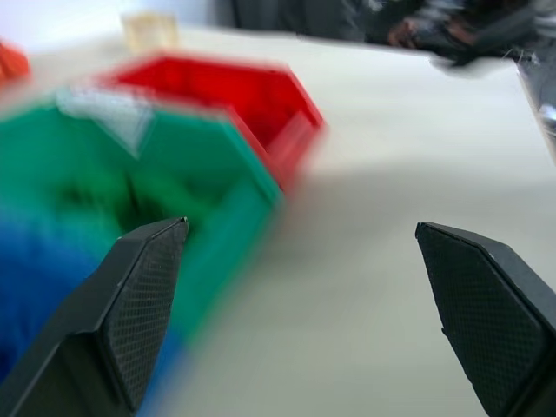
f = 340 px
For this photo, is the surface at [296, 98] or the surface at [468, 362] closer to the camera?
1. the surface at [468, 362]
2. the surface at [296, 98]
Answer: 1
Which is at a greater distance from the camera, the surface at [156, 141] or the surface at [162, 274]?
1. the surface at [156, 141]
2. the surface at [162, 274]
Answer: 1
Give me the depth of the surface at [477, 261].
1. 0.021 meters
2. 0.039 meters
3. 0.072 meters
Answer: 3
